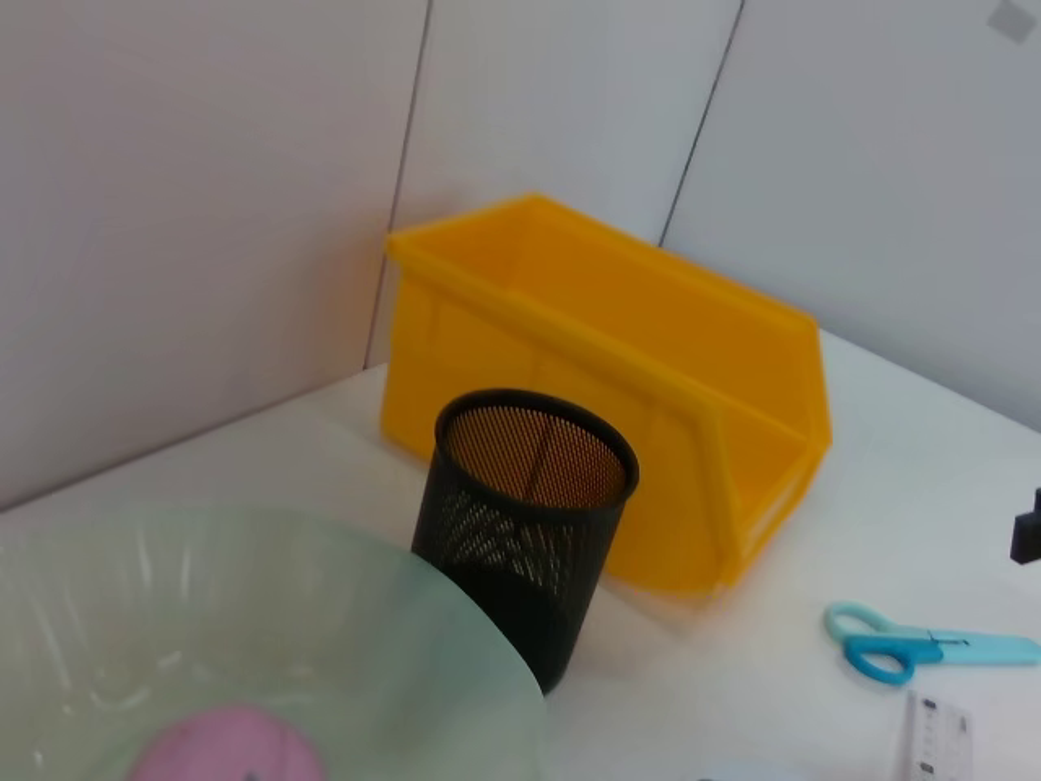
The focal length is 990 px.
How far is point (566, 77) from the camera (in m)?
0.651
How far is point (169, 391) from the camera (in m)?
0.488
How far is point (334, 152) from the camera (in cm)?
50.0
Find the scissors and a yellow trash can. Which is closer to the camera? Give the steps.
Scissors: at (913, 646), depth ≈ 49.8 cm
Yellow trash can: at (718, 472), depth ≈ 43.1 cm
Comparison: 43.1 < 49.8
Closer to the camera: yellow trash can
